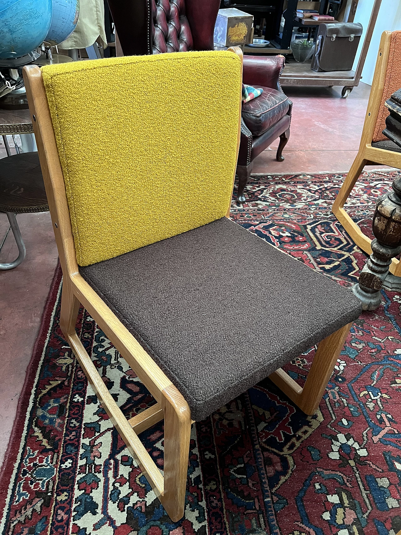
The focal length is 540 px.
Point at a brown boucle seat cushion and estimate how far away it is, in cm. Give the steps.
Pixel: (220, 309)
Edges: (83, 277), (355, 317)
Apparent size = sqrt((355 - 83)**2 + (317 - 277)**2) = 275 px
Real size ~ 57.3 cm
Distance from the camera = focal length * real size / apparent size = 540 * 57.3 / 275 = 112.5 cm
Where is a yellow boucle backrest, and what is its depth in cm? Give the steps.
Pixel: (145, 146)
Edges: (80, 264), (195, 53)
Apparent size = sqrt((195 - 80)**2 + (264 - 53)**2) = 240 px
Real size ~ 51.8 cm
Distance from the camera = focal length * real size / apparent size = 540 * 51.8 / 240 = 116.5 cm
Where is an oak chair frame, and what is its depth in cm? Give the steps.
Pixel: (129, 344)
Edges: (23, 71), (184, 511)
Apparent size = sqrt((184 - 23)**2 + (511 - 71)**2) = 469 px
Real size ~ 97.7 cm
Distance from the camera = focal length * real size / apparent size = 540 * 97.7 / 469 = 112.5 cm
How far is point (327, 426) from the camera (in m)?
1.37
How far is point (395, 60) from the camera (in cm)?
184.1
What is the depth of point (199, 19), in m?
2.37
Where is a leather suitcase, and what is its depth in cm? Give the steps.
Pixel: (336, 46)
Edges: (319, 70), (353, 22)
Apparent size = sqrt((353 - 319)**2 + (70 - 22)**2) = 59 px
Real size ~ 41.2 cm
Distance from the camera = focal length * real size / apparent size = 540 * 41.2 / 59 = 377.1 cm
